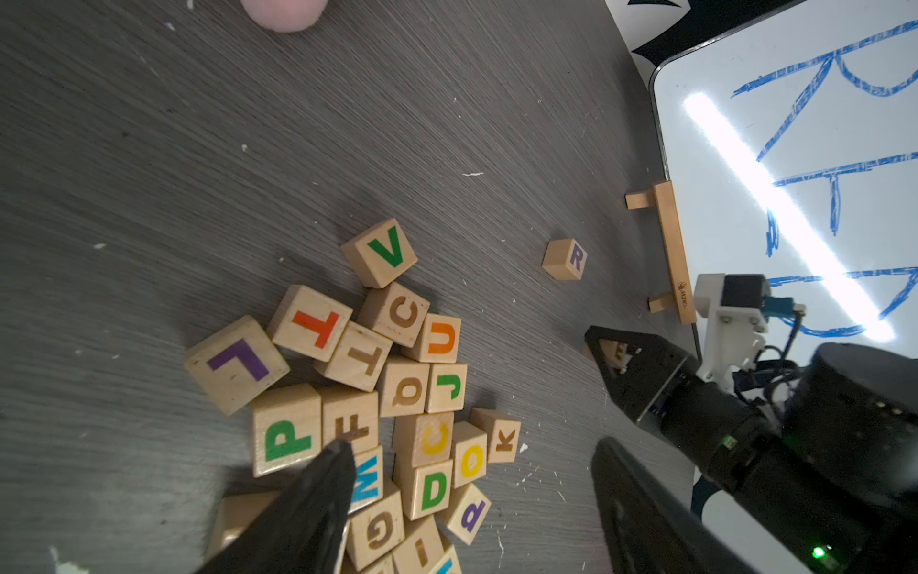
the wooden stand at (x=661, y=196) horizontal side vs hand = right
the wooden stand at (x=661, y=196) along-axis distance ahead of gripper = 14.0 inches
